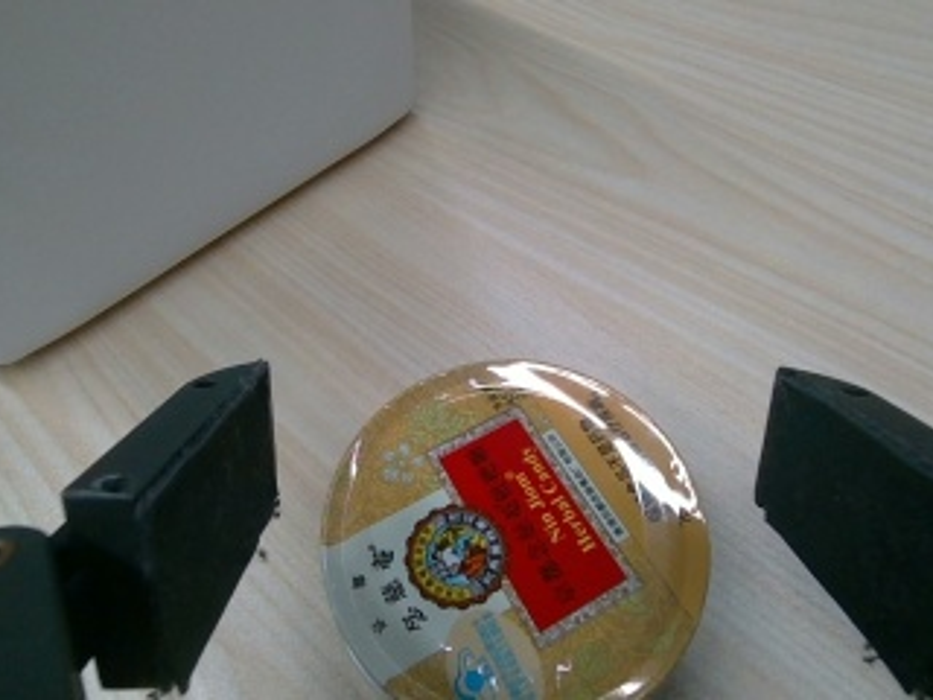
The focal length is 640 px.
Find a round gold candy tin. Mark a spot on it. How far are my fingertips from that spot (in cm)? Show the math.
Where the fingertips would meet: pixel (503, 398), depth ≈ 11.2 cm
Round gold candy tin: pixel (517, 529), depth ≈ 11.3 cm
Forward = object depth - fingertip depth = 11.3 - 11.2 = 0.1 cm
Right of the fingertips ≈ 0.3 cm
Down from the fingertips ≈ 2.3 cm
Straight-line distance = √(forward² + right² + down²) = √(0.1² + 0.3² + 2.3²) = 2.3 cm
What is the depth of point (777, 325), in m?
0.164
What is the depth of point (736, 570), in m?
0.130
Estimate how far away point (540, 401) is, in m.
0.127
